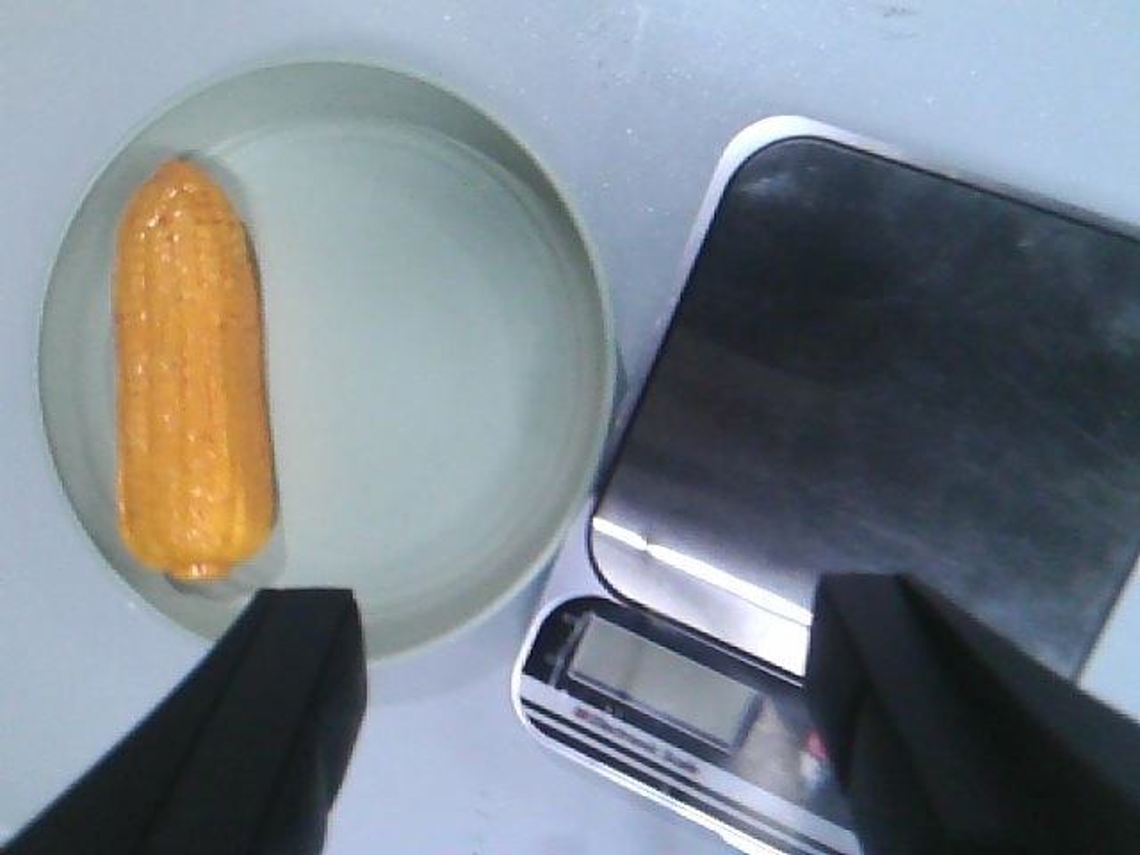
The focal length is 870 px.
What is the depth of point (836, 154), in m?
0.24
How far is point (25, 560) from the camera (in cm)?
32.4
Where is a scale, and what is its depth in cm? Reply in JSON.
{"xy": [893, 387], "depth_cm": 24.0}
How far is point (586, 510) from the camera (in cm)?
26.4
